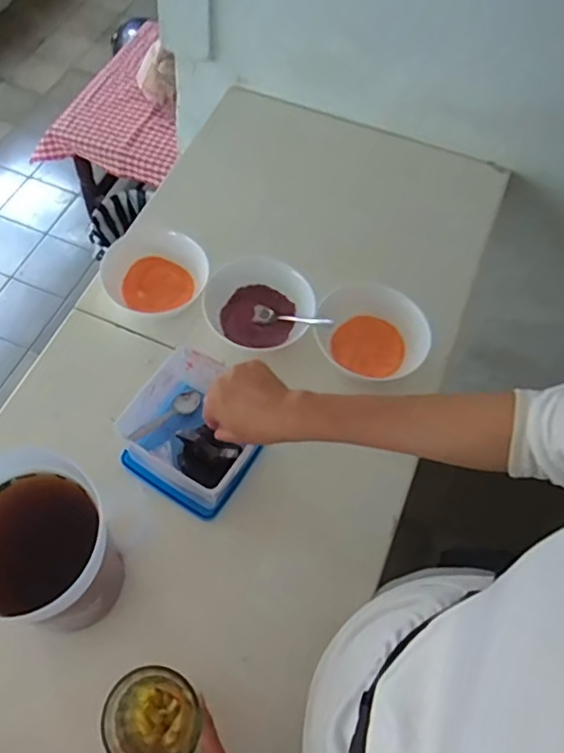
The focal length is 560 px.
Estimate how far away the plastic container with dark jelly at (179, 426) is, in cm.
65.7
